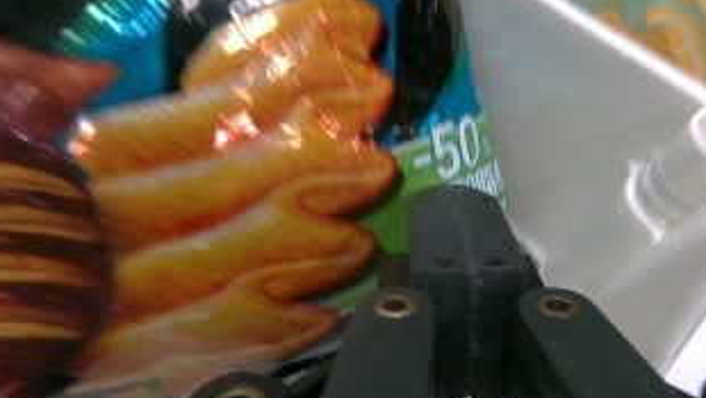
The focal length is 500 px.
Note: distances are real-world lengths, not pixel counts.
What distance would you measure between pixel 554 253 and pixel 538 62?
64 mm

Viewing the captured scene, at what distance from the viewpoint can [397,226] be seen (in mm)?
101

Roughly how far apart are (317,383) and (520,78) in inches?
4.04

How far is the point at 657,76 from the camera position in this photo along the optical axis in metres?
0.105

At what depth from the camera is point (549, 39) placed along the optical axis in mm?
121

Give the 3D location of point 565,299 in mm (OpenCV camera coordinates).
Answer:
(32, 15, 71)

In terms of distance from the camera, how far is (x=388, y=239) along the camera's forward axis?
100mm

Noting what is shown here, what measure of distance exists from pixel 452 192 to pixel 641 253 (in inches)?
1.86

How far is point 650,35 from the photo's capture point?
0.181 metres

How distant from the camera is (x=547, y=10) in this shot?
118 mm

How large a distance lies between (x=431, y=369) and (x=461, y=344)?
21mm

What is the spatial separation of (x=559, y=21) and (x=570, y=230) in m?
0.065

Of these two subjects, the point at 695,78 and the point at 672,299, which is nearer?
the point at 672,299

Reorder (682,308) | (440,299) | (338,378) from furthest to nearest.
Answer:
1. (682,308)
2. (440,299)
3. (338,378)

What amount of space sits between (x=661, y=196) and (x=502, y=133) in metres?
0.054

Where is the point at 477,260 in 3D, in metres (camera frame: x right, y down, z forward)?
(0.021, 0.010, 0.080)

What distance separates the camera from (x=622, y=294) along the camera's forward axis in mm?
113

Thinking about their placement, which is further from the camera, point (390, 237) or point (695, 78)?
point (695, 78)

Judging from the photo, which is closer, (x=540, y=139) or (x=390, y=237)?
(x=390, y=237)

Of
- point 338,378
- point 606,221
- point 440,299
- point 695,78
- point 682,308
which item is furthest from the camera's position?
point 695,78

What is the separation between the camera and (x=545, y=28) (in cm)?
12.0

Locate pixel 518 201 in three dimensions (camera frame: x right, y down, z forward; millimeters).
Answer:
(55, 1, 161)

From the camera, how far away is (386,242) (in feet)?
0.328
